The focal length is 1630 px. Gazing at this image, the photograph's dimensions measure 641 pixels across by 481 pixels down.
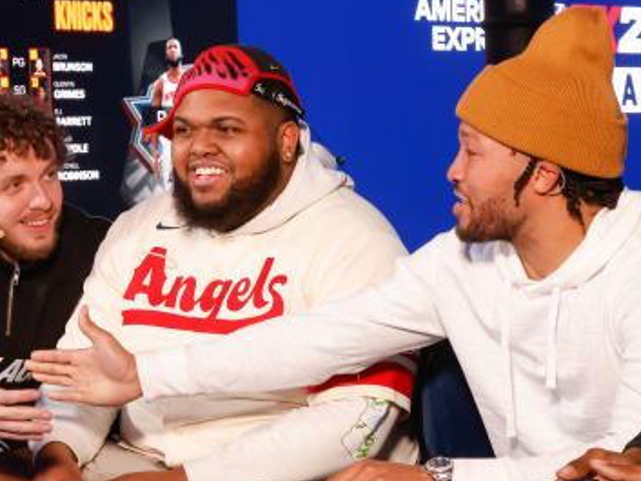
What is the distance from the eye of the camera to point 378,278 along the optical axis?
9.48 feet

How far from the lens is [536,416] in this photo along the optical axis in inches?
98.8

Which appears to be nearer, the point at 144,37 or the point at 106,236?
the point at 106,236

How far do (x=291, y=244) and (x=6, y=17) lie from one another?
5213mm

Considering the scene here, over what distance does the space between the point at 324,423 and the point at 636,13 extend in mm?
9326

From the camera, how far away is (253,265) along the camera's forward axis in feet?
9.65

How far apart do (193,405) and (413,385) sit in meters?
0.41

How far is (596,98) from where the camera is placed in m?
2.51

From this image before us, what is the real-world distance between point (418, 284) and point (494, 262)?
0.15m

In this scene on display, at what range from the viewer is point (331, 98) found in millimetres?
9401

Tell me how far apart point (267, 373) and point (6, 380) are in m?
0.47

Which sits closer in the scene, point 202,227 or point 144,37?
point 202,227

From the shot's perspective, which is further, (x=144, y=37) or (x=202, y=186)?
(x=144, y=37)

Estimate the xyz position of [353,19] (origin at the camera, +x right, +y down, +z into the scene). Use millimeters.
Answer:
(192, -1293, 9546)

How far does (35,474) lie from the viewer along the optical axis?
9.16 ft

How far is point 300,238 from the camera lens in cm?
293

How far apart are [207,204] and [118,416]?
1.44ft

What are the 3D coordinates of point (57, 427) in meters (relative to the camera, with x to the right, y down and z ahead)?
(-0.47, 0.34, 2.94)

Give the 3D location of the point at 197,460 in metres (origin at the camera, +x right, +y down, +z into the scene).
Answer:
(-0.20, 0.36, 2.70)

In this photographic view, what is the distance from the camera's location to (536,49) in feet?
8.26

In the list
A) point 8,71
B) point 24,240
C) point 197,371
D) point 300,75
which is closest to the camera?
point 197,371

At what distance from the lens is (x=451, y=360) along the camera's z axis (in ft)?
9.10

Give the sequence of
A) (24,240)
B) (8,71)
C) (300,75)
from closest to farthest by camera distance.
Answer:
(24,240)
(8,71)
(300,75)
